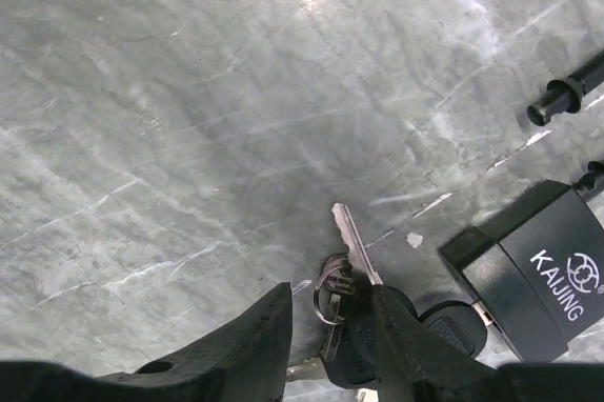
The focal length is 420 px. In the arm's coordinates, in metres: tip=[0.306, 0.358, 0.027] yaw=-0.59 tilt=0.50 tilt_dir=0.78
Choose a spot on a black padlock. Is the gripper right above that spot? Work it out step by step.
Black padlock: pixel (543, 267)
Spot straight below the gripper: (328, 283)
Offset right in the image ≈ 0.072 m
Offset up in the image ≈ 0.013 m
Image right, in the arm's axes = (cos(yaw), sin(yaw)) = (cos(-0.59), sin(-0.59)) = (0.831, -0.556)
Image up, in the arm's axes = (-sin(yaw), cos(yaw)) = (0.556, 0.831)
Move = offset right · image right + offset up · image up = 0.072 · (0.831, -0.556) + 0.013 · (0.556, 0.831) = (0.067, -0.029) m
Goal = tip + move = (0.306, 0.358) + (0.067, -0.029) = (0.373, 0.329) m
Length of the move = √(0.067² + (-0.029)²) = 0.073 m
Lined up (within 0.02 m)? 0.073 ≥ 0.02, so no
